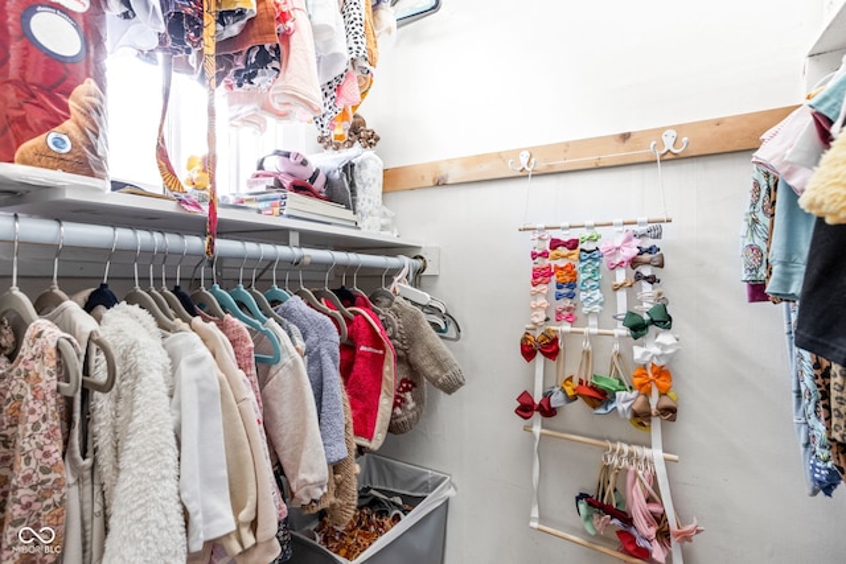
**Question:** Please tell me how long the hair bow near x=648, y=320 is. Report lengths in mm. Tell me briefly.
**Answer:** 103 mm, roughly.

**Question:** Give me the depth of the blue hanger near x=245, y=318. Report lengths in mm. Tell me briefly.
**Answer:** Around 866 mm.

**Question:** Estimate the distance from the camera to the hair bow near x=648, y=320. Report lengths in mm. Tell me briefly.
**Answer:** Depth: 1088 mm.

